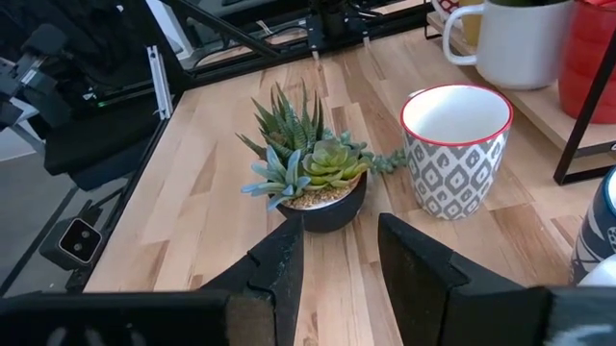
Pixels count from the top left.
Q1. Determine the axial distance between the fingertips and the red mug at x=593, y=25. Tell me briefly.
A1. Approx. 16.7 cm.

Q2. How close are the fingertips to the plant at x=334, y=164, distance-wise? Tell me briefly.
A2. Distance is 17.8 cm.

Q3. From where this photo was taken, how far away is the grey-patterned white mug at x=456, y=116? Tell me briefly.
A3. It's about 28.7 cm away.

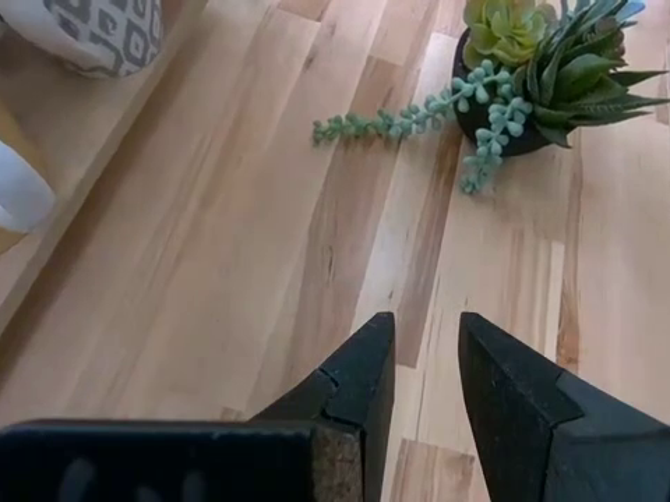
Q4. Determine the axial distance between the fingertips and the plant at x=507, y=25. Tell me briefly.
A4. Approx. 22.5 cm.

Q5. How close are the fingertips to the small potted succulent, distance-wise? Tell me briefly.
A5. Distance is 21.2 cm.

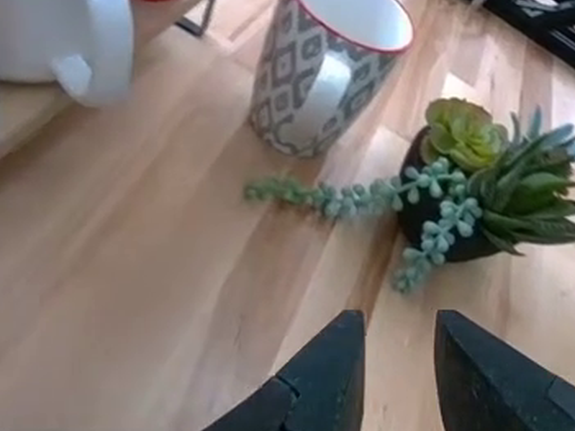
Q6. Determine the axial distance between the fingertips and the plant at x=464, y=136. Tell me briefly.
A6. Approx. 25.1 cm.

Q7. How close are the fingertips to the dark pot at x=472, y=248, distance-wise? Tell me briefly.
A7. Distance is 23.6 cm.

